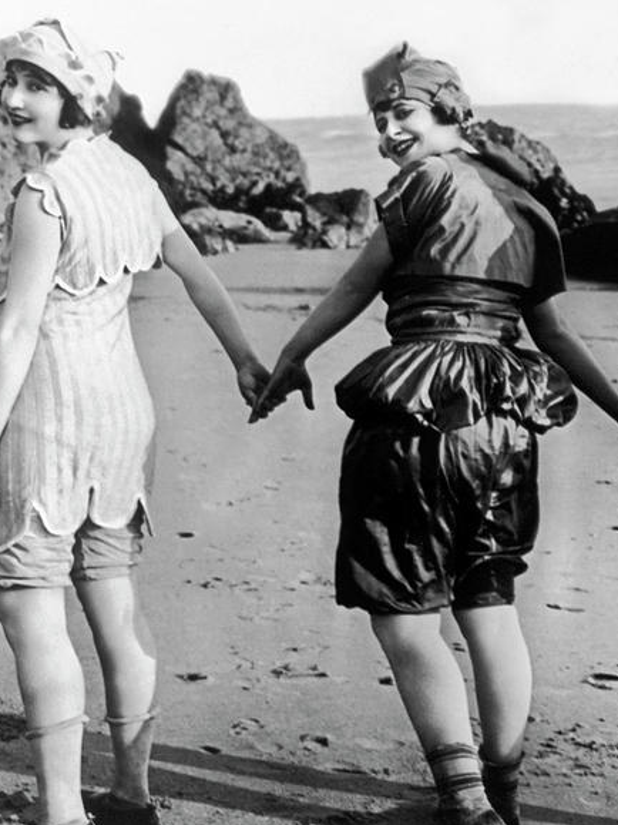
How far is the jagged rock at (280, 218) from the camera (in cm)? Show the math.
Endpoints: (257, 216), (303, 220)
Physical span ≈ 26.1 cm
Span in pixels = sqrt((303 - 257)^2 + (220 - 216)^2) = 46 px
Focal length ≈ 1550 px
Depth = focal length * physical span / span in pixels = 1550 * 26.1 / 46 = 879.5 cm
